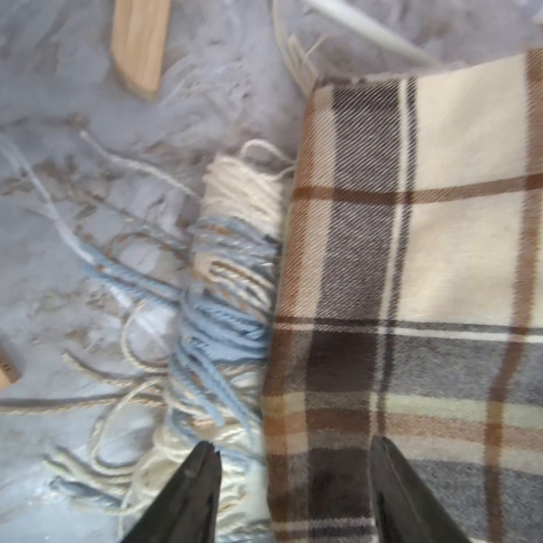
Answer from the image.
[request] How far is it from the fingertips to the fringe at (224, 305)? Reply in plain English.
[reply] The fingertips are 11.7cm from the fringe at (224, 305).
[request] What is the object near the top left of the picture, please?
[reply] A piece of light-coloured wood.
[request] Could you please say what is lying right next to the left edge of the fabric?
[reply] A bundle of cream and blue yarn is lying next to the fabric's left edge.
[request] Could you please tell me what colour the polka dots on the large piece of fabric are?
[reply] It's plaid, not polka-dotted.
